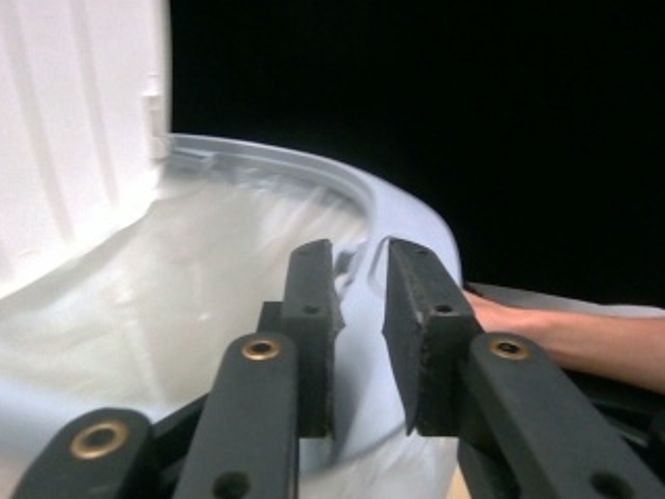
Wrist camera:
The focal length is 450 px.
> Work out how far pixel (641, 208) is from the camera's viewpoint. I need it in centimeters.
I'd say 89.4 cm.
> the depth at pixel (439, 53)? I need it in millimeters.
838 mm from the camera.
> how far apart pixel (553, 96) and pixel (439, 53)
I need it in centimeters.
roughly 22.2 cm
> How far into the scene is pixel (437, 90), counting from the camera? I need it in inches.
Around 34.2 in.
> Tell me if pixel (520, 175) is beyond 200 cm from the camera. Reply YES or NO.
NO
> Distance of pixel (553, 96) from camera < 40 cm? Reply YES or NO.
NO
